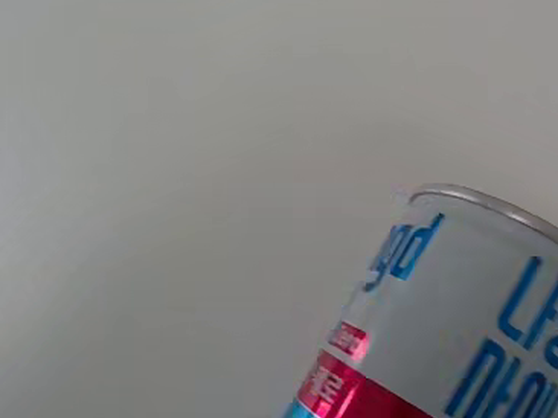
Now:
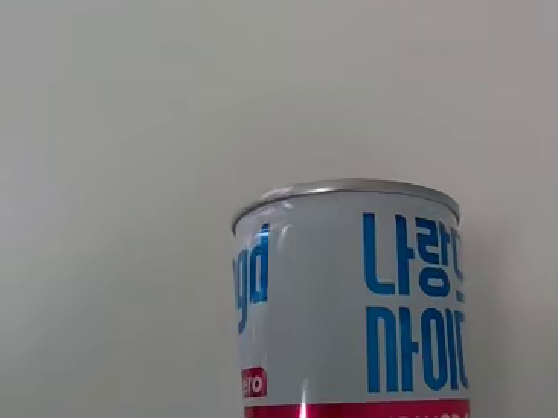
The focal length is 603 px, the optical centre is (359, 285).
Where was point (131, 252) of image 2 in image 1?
[144, 234]
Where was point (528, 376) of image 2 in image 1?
out of view
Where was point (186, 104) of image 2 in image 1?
[187, 76]
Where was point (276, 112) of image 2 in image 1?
[281, 76]
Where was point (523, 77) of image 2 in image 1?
[540, 15]
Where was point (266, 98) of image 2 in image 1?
[268, 62]
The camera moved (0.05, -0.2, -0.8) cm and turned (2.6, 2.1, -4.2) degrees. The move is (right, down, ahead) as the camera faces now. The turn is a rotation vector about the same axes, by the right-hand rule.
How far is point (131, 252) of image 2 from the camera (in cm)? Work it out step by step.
Match in image 1: (144, 234)
Lens distortion: small
Corrected for the turn = (144, 234) rotated by (-2.6, -2.1, 4.2) degrees = (123, 244)
Parallax in x = 123 - 131 = -8 px, too small to triangulate
Depth ≈ 19.4 cm
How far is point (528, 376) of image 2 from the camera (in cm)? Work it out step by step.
Match in image 1: out of view, so can't triangulate
Depth ≈ 16.5 cm
